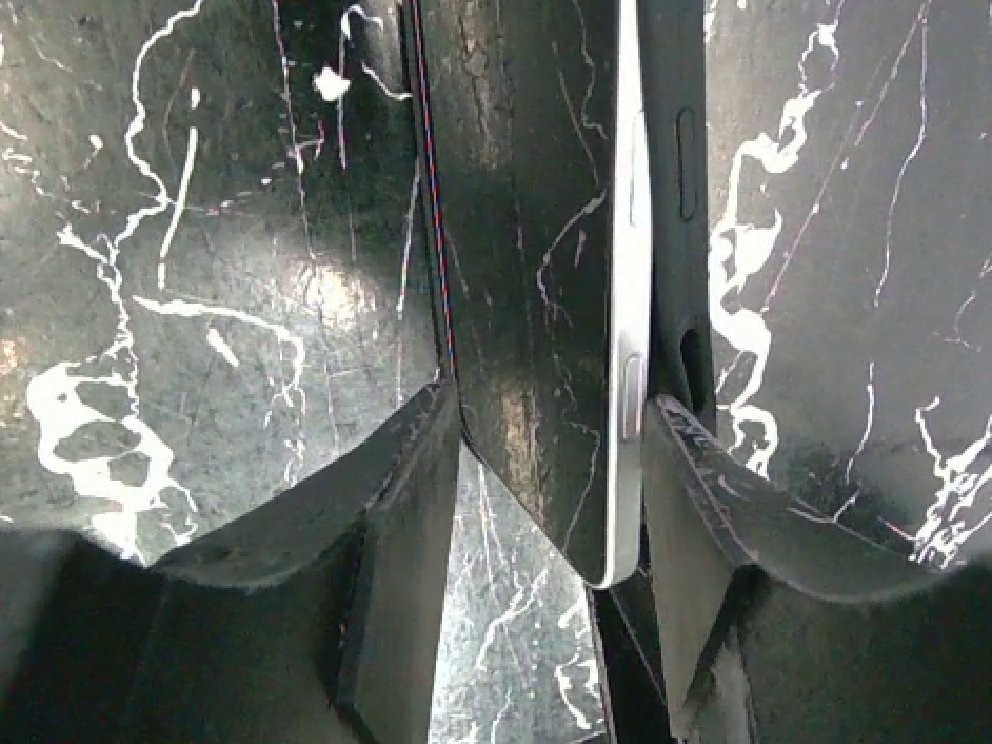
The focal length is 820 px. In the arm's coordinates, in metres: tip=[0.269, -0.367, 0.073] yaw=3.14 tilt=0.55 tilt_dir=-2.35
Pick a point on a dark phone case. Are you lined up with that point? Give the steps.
Dark phone case: pixel (670, 108)
Spot straight below the gripper: (516, 358)
Error right in the picture ≈ 0.013 m
Error up in the picture ≈ 0.056 m
Picture right, in the arm's axes = (cos(yaw), sin(yaw)) = (cos(3.14), sin(3.14)) = (-1.000, 0.002)
Picture up, in the arm's axes = (-sin(yaw), cos(yaw)) = (-0.002, -1.000)
Move = error right × picture right + error up × picture up = 0.013 × (-1.000, 0.002) + 0.056 × (-0.002, -1.000) = (-0.013, -0.056) m
New position = tip + move = (0.269, -0.367) + (-0.013, -0.056) = (0.256, -0.423) m
Distance to move = √((-0.013)² + (-0.056)²) = 0.057 m
Lined up (within 0.02 m)? 0.057 ≥ 0.02, so no
